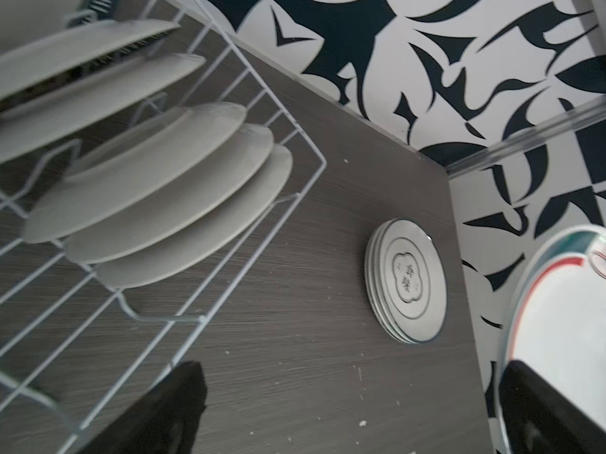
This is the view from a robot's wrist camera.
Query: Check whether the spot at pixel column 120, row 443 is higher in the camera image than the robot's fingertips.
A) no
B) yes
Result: A)
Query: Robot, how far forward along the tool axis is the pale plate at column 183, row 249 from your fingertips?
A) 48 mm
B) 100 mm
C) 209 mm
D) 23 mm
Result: B)
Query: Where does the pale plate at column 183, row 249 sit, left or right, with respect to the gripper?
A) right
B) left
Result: B)
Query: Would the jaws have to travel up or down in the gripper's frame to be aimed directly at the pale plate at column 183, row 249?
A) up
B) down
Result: B)
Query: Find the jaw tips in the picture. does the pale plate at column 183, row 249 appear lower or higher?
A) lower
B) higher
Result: B)
